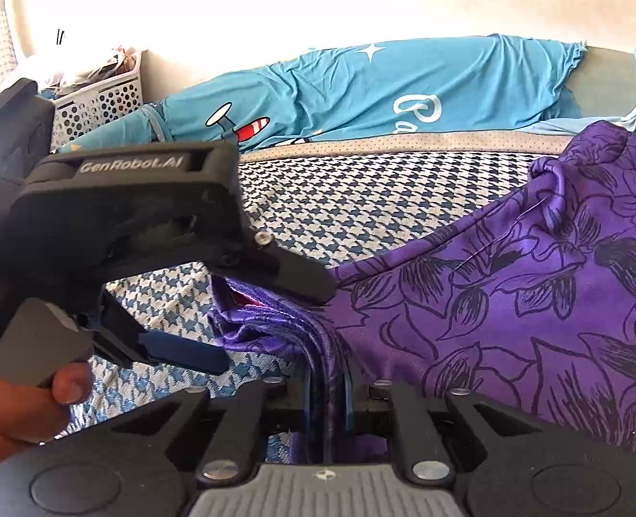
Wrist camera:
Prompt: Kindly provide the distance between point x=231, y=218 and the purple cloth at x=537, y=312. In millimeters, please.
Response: Around 187mm.

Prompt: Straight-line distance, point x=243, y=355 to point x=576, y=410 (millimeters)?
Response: Around 208mm.

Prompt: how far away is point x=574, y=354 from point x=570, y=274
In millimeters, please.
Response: Around 65mm.

